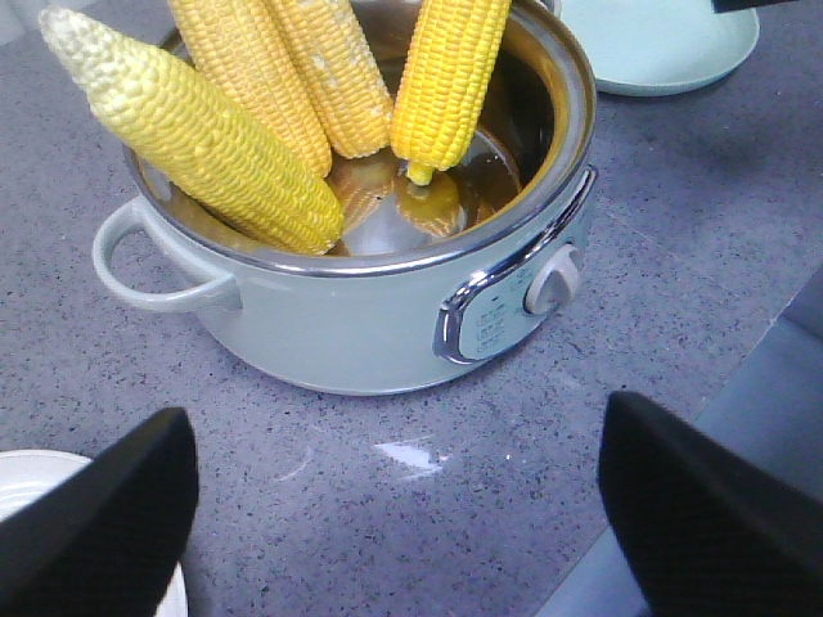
If you counted objects on each side of the photo's vertical midline, which side's count, left or right, would leave out the cream plate at pixel column 30, row 472?
Answer: Right.
To get the cream plate at pixel column 30, row 472 more centred, should the arm rotate the camera a bit left?
Answer: Yes.
Would pushing the cob at pixel column 322, row 31 to the right, as seen from the camera, move it toward the corn at pixel column 178, row 121?
Answer: No.
If the wrist turned the camera toward the corn at pixel column 178, row 121, would it be turning left or right?
Answer: Left.
